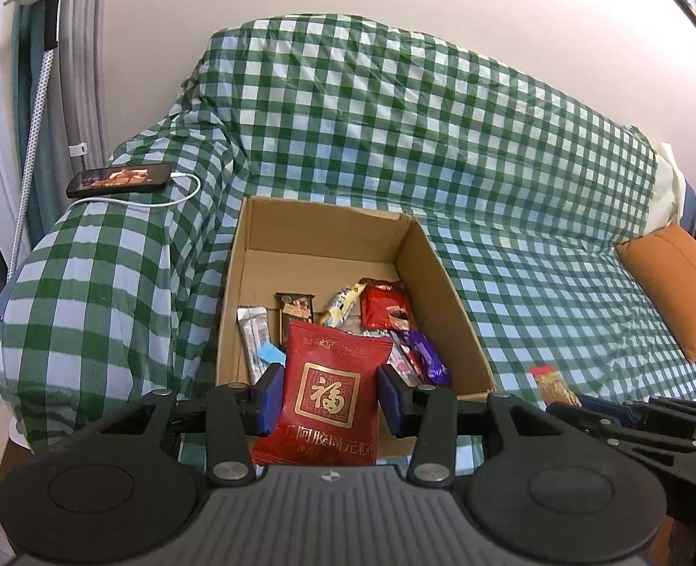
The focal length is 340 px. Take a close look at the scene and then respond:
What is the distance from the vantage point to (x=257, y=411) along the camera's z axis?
0.095 metres

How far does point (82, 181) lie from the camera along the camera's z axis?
37.3 cm

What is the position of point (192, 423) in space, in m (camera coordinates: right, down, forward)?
(-0.046, 0.042, 0.088)

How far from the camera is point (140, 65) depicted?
702mm

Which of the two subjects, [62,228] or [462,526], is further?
[62,228]

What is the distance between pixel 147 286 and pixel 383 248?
39.1 centimetres

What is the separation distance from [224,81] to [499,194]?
2.394ft

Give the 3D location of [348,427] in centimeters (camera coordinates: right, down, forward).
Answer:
(0.0, 6.3, 13.9)

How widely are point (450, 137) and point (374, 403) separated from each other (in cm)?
76.0

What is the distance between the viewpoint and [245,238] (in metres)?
0.542

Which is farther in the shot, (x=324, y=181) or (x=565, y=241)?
(x=565, y=241)

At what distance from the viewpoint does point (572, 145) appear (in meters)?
0.772

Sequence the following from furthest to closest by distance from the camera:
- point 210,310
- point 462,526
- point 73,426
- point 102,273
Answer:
point 210,310, point 102,273, point 73,426, point 462,526

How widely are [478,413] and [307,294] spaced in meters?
0.413

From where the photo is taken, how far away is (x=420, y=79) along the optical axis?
0.673m

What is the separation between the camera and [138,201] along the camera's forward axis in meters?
0.388

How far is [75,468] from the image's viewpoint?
45 mm

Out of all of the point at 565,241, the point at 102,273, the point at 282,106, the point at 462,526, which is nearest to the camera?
the point at 462,526

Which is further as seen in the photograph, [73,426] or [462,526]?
[73,426]

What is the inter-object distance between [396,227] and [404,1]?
0.648 metres

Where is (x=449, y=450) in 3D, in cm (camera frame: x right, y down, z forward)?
(2.3, 3.7, 6.7)

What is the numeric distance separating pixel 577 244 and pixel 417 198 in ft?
1.857

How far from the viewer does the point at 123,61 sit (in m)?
0.679
